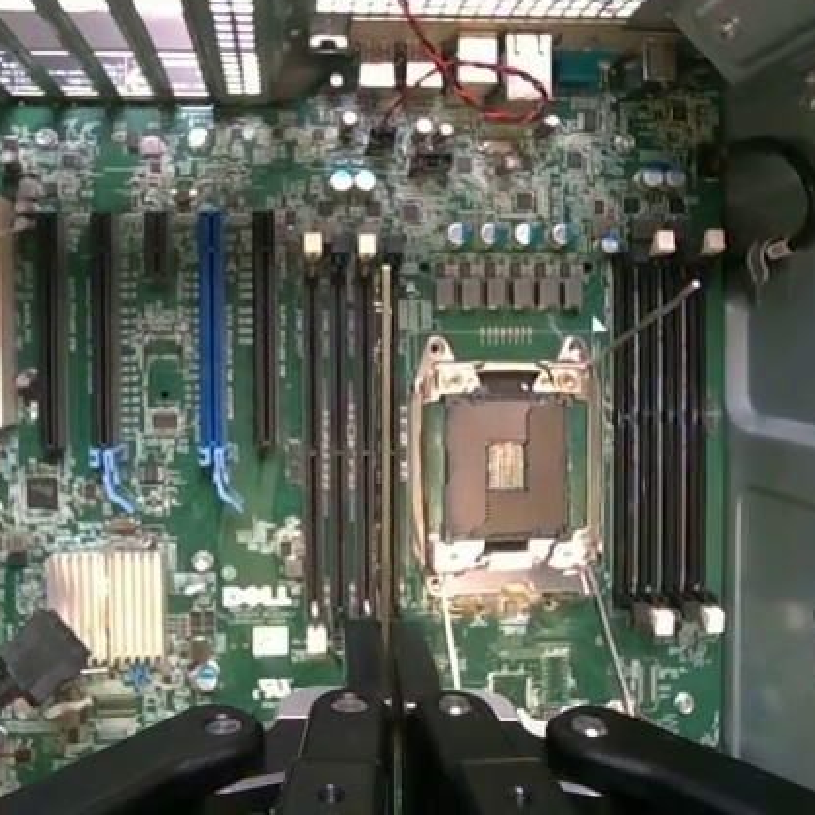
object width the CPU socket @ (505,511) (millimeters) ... 77
